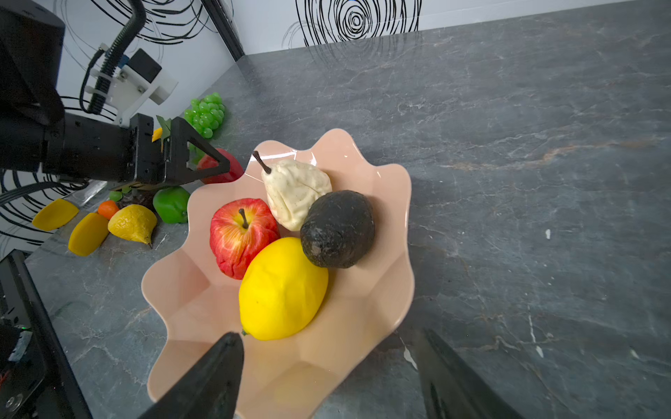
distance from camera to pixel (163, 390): 15.6 cm
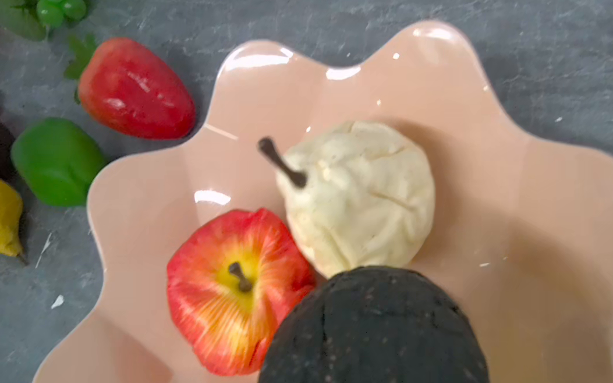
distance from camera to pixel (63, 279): 30.0 cm
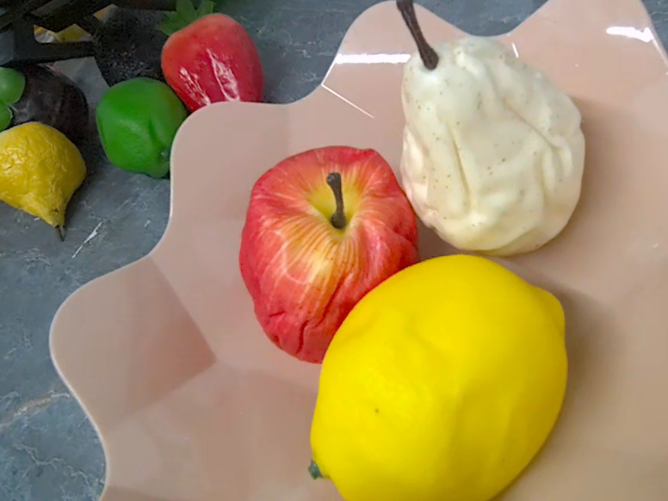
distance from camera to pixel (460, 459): 15.4 cm
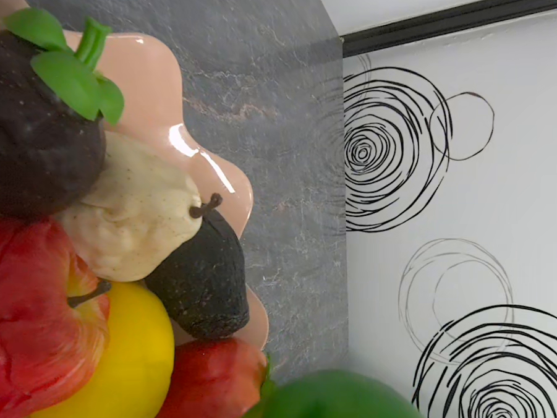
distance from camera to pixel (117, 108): 17.7 cm
